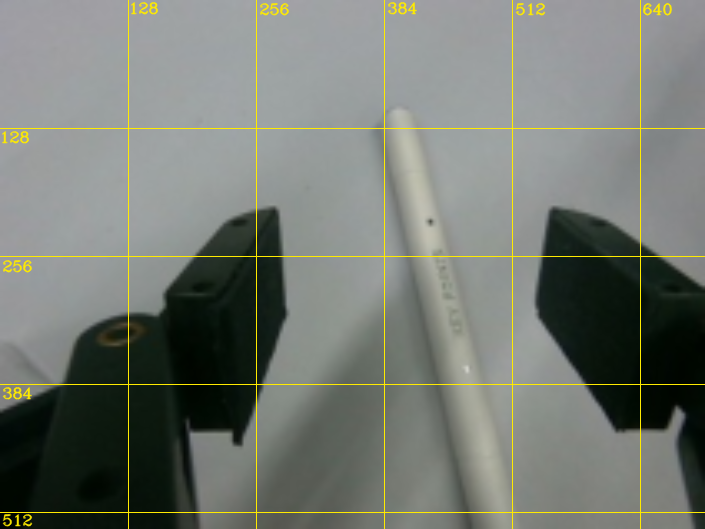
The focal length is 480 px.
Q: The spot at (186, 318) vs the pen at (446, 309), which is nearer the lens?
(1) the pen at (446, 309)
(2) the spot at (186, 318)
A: 2
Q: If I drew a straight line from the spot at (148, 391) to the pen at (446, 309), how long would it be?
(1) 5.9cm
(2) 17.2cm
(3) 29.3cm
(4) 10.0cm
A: 4
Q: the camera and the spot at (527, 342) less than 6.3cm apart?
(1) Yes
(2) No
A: 2
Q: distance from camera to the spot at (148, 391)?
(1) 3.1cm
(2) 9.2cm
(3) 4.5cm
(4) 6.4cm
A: 4
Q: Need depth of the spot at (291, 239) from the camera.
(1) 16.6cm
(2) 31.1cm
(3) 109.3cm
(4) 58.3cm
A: 1
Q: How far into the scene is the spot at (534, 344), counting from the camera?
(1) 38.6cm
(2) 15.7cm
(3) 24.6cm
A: 2
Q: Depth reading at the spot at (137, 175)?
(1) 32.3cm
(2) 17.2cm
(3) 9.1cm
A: 2
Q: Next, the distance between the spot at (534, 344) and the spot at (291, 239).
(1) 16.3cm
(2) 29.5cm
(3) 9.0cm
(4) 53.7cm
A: 3
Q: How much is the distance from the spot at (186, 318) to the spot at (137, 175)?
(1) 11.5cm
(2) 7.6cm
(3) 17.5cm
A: 1
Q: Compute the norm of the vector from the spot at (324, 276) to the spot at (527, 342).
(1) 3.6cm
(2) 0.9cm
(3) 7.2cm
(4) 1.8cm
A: 3
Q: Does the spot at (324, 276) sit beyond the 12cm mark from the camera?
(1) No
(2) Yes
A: 2
